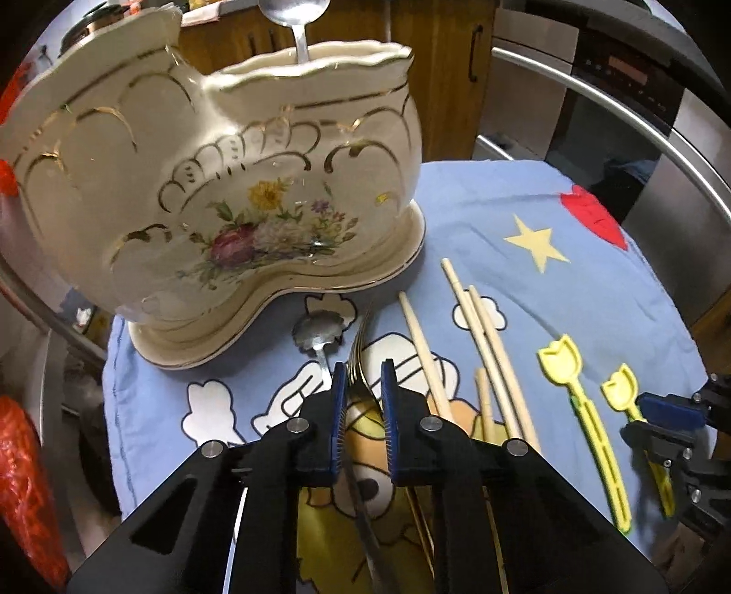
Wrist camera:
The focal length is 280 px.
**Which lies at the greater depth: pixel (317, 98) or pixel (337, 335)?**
Pixel (337, 335)

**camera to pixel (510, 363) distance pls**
About 0.130 m

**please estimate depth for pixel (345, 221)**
About 0.100 m

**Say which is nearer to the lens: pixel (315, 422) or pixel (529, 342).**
Pixel (315, 422)

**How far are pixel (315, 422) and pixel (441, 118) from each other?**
About 0.801 m

